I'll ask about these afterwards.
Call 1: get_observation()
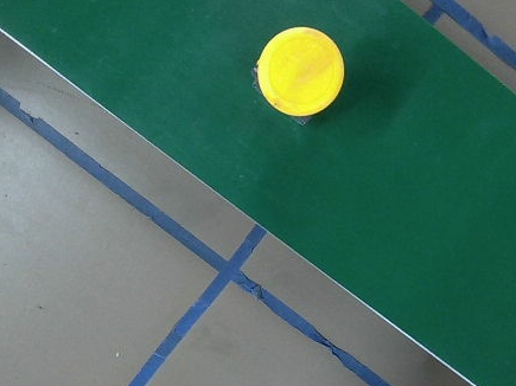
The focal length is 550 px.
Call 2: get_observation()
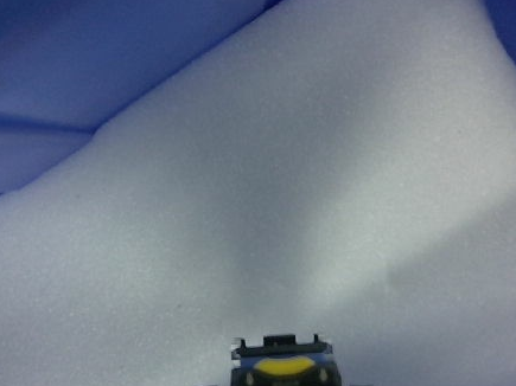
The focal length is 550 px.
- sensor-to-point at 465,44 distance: 21.8 cm
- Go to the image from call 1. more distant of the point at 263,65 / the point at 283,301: the point at 283,301
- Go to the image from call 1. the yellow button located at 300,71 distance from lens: 28.3 cm
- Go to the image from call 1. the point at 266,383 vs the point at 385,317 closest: the point at 385,317
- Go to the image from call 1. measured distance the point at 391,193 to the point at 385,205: 0.8 cm
